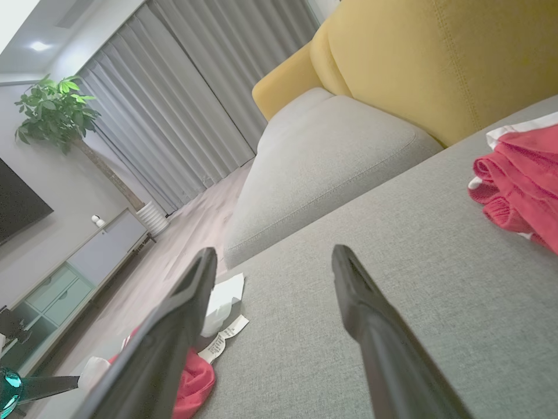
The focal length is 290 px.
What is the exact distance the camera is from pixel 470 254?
229mm

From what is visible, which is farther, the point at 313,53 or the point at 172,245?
the point at 172,245

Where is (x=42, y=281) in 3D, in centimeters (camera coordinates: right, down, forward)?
(-171.8, 51.7, 194.7)

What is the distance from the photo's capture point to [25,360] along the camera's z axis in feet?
5.370

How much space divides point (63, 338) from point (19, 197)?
50.96 inches

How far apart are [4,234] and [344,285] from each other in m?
2.998

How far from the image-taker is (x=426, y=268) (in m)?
0.242

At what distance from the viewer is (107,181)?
3531 millimetres

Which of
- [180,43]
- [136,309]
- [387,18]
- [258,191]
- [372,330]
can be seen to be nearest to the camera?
[372,330]

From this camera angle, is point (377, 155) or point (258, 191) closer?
point (377, 155)

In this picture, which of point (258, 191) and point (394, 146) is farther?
point (258, 191)

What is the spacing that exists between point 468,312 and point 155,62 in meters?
4.129

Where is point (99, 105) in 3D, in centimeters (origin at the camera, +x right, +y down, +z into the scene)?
(-232.9, -134.3, 369.5)

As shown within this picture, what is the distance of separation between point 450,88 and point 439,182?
0.866ft

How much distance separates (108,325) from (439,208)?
223.4 cm

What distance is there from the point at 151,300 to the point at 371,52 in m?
1.729

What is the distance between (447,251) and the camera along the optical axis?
24.4 cm

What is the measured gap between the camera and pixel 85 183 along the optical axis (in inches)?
127.15

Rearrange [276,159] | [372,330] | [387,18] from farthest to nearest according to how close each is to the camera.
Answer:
1. [276,159]
2. [387,18]
3. [372,330]

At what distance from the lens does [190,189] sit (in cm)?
418.0

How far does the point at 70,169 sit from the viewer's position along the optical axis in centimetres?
313.2

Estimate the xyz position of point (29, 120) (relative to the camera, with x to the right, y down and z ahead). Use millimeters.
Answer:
(-2569, -923, 2862)

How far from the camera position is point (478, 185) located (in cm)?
25.8
